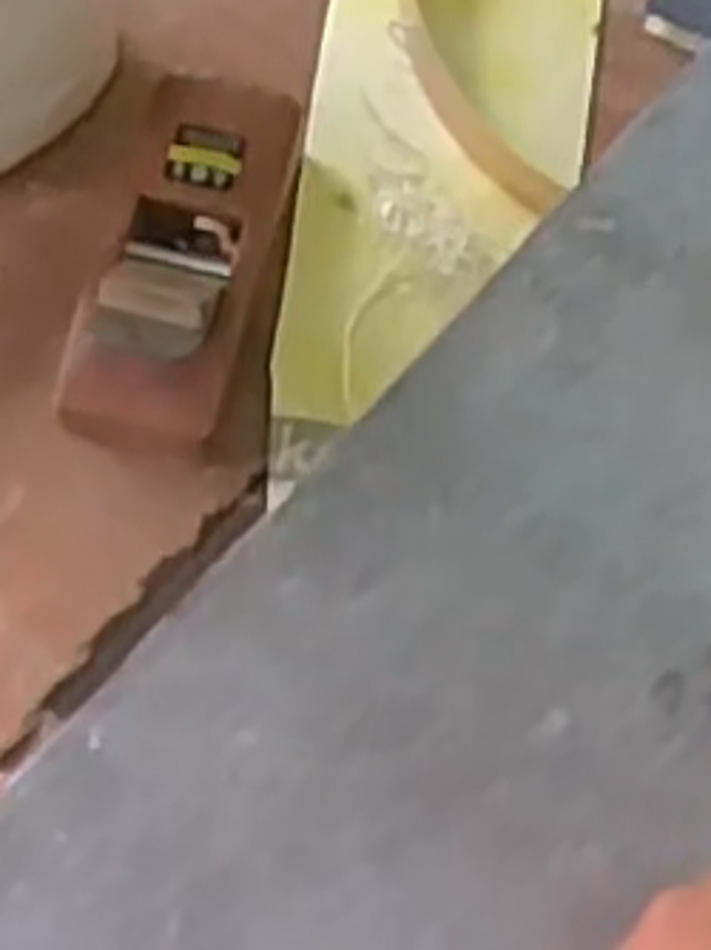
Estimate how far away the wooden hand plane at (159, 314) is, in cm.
50.5
